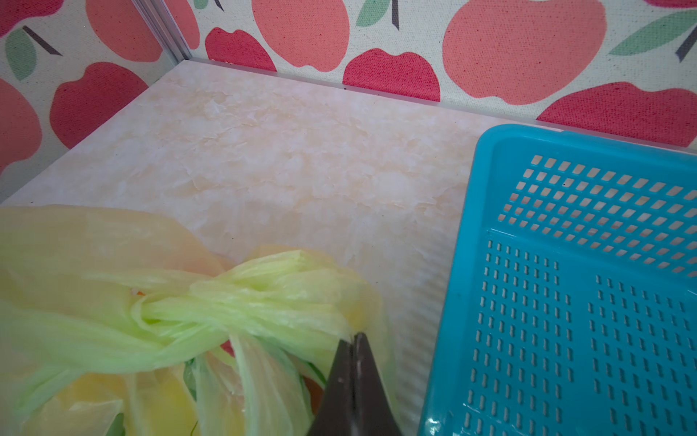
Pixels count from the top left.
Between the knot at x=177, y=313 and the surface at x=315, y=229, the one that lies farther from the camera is the surface at x=315, y=229.
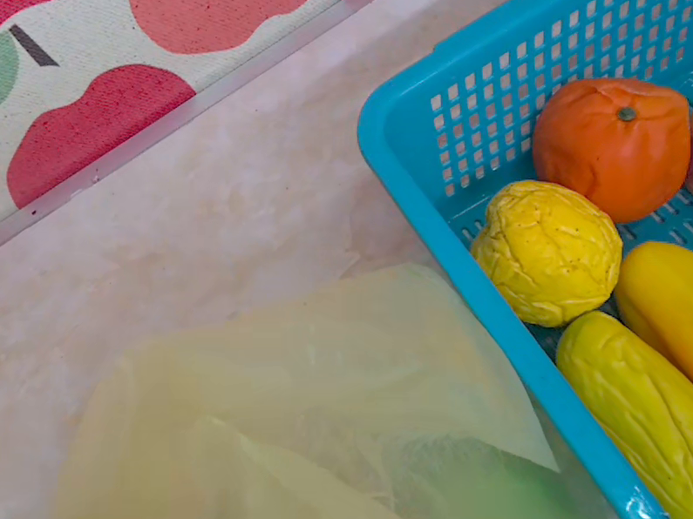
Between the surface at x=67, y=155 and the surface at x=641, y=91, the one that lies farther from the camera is the surface at x=67, y=155.
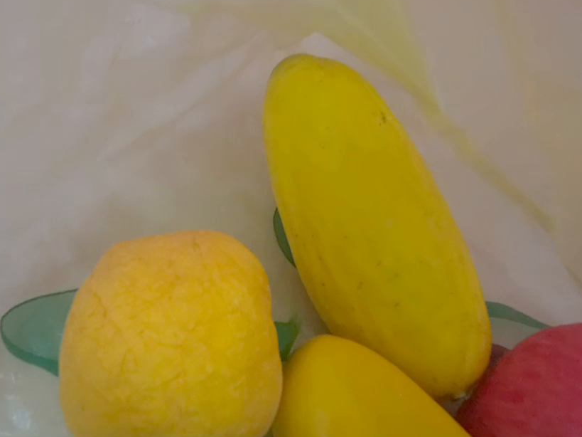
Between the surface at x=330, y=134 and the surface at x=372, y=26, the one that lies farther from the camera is the surface at x=372, y=26.
